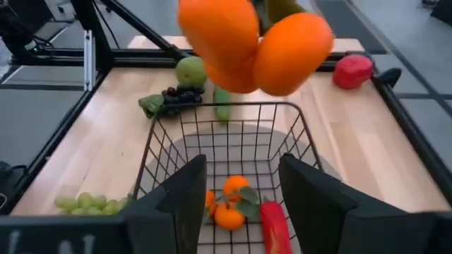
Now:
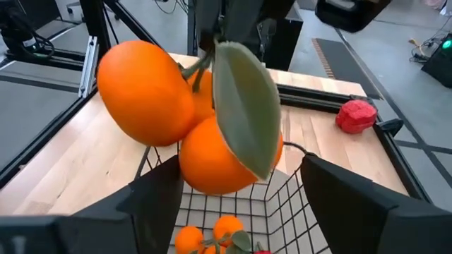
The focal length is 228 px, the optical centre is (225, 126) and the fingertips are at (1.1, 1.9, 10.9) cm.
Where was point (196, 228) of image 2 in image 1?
[209, 191]
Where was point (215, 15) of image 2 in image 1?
out of view
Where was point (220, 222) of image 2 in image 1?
[228, 182]
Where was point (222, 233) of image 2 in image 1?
[230, 190]
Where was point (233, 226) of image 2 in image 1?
[239, 183]
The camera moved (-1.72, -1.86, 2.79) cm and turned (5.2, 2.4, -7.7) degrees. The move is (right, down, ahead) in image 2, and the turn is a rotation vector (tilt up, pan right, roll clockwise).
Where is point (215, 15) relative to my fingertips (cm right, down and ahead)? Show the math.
In image 1: out of view, so can't triangulate
Depth ≈ 9.3 cm
Right of the camera = (x - centre x) × depth / focal length = (215 - 225) × 9.3 / 228 = -0.4 cm
Down from the camera = (y - centre y) × depth / focal length = (15 - 126) × 9.3 / 228 = -4.5 cm
Offset = (right, down, depth) - fingertips = (-0.4, -4.5, 9.3) - (1.1, 1.9, 10.9) = (-1.5, -6.4, -1.6) cm
Between the fingers? no
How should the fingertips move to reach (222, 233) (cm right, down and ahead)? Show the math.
In image 1: (230, 190)
Lens distortion: small
Without the rotation = (230, 190) rotated by (-5.2, -2.4, 7.7) degrees = (210, 212)
Parallax in y = 212 - 233 = -21 px
Pixels from centre = 212 - 126 = 86 px
Depth = (focal length × move down - pixels from centre × move ahead) / parallax = (228 × (-1.86) - 86 × 2.79) / (-21) = (-424.08 - 239.94) / (-21) = -664.02 / (-21) = 31.6 cm
Right of the camera = (x - centre x) × depth / focal length = (222 - 225) × 31.6 / 228 = -0.4 cm
Down from the camera = (y - centre y) × depth / focal length = (233 - 126) × 31.6 / 228 = 14.8 cm
Offset = (right, down, depth) - fingertips = (-0.4, 14.8, 31.6) - (1.1, 1.9, 10.9) = (-1.5, 12.9, 20.7) cm
Between the fingers? no
